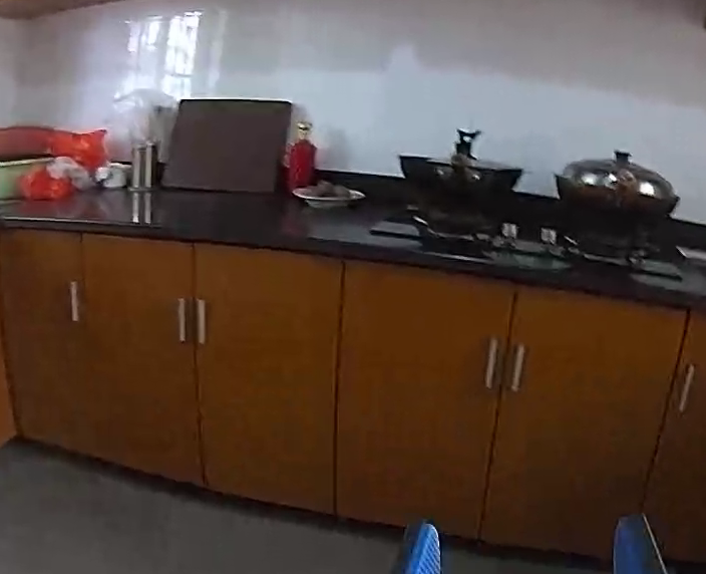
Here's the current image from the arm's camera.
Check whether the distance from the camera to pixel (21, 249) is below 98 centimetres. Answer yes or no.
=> no
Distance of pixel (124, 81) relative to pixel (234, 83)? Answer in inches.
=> 18.3 inches
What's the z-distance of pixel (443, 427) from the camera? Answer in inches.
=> The camera is 53.6 inches from pixel (443, 427).
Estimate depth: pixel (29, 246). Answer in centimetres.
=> Around 160.2 centimetres.
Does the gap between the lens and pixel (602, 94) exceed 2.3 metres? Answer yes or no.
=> no
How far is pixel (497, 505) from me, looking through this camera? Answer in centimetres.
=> 137.1 centimetres or so.
